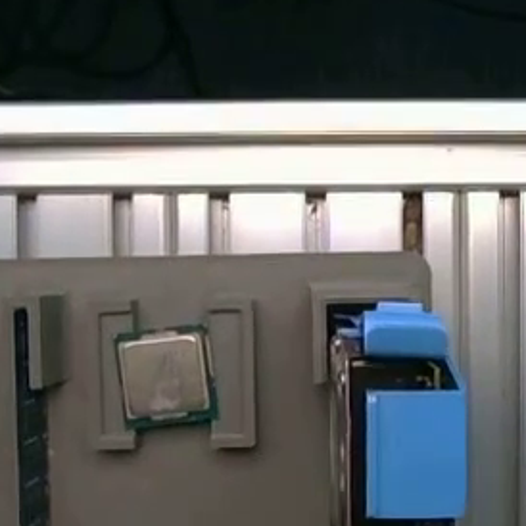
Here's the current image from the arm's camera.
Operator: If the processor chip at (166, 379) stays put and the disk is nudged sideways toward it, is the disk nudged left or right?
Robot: Left.
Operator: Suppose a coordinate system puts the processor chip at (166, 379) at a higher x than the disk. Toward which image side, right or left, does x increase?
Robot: Left.
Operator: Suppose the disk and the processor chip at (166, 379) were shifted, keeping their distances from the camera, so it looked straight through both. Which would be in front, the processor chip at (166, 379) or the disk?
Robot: The disk.
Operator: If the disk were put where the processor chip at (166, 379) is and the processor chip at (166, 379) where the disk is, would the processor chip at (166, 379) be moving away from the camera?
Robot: No.
